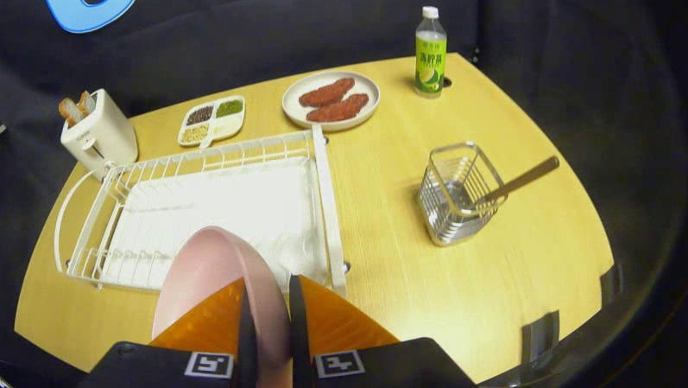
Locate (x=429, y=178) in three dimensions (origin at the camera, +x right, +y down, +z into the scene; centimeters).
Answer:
(11.0, -2.0, 34.9)

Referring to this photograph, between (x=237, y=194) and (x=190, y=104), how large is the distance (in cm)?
40.9

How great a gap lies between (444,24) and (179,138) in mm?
856

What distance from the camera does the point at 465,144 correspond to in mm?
332

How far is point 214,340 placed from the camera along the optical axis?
0.274 feet

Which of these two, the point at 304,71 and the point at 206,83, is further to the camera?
the point at 304,71

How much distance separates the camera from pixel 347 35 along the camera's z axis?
2.136ft

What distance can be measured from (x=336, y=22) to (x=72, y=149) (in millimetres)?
720

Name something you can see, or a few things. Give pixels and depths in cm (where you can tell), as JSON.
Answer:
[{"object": "green-labelled bottle", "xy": [430, 54], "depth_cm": 45.7}, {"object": "wooden table", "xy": [408, 275], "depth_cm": 32.8}, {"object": "small metal wire basket", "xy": [457, 194]}, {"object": "white toaster", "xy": [99, 132], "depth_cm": 38.2}, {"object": "spoon", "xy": [520, 180]}, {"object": "white wire dish rack", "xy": [200, 206]}]

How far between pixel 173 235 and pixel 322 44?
63.7 cm

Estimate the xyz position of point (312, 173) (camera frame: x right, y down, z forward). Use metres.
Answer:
(-0.048, -0.037, 0.437)

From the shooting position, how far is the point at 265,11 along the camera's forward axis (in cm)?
52.8

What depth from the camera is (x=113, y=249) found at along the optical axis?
0.361 metres

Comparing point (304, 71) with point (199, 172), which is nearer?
point (199, 172)

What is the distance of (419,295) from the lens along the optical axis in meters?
0.311

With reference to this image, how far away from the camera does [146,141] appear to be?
0.547m

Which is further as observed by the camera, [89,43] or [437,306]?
[89,43]

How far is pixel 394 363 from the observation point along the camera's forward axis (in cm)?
7.1
